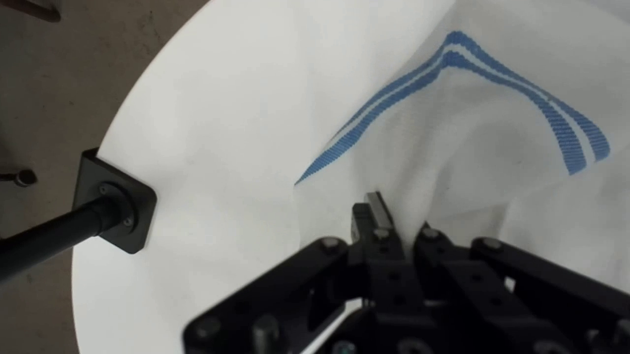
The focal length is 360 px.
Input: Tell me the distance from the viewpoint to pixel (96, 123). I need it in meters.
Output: 1.255 meters
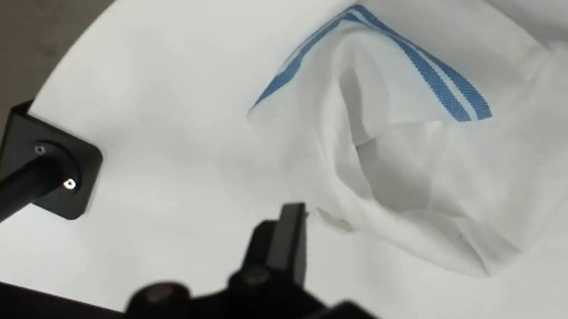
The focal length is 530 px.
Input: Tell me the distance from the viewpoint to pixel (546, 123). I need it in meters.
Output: 0.355 meters
